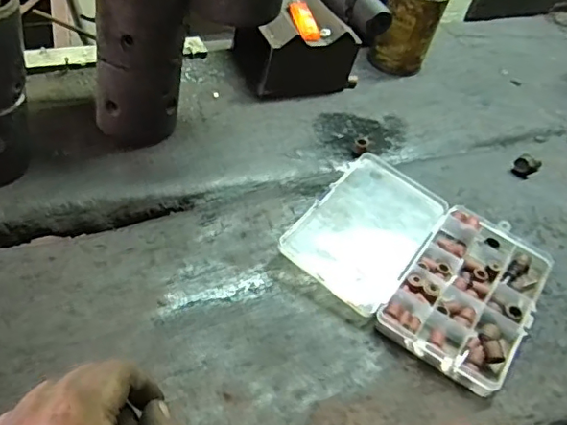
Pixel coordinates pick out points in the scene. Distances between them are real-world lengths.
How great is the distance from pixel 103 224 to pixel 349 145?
0.968 ft

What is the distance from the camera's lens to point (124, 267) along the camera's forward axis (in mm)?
471

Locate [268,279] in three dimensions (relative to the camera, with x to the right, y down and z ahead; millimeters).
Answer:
(-18, 58, 505)

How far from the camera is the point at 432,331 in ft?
1.627

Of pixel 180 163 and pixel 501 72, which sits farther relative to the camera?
pixel 501 72

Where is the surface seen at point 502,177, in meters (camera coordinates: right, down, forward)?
(0.240, -0.043, 0.672)

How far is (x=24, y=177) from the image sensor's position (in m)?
0.501

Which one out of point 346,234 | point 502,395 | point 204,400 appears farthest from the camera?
point 346,234

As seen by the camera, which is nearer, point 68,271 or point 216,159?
point 68,271

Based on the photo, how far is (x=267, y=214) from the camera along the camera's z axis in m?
0.549

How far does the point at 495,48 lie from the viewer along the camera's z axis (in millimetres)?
915

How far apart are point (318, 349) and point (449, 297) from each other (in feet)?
0.420

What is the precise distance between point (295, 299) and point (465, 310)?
0.468 feet

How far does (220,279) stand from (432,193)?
0.828ft

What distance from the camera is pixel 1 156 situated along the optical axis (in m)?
0.469

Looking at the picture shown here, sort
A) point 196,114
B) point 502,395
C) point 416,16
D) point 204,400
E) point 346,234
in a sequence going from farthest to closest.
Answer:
point 416,16, point 196,114, point 346,234, point 502,395, point 204,400

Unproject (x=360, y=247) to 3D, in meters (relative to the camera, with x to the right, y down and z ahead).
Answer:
(0.065, 0.030, 0.528)

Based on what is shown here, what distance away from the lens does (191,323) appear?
455mm

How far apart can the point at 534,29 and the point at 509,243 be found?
581 millimetres

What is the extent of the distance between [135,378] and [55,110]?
0.366 meters

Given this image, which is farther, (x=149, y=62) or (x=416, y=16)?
(x=416, y=16)

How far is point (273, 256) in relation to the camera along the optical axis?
0.520 m

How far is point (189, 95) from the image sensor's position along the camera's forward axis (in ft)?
2.159
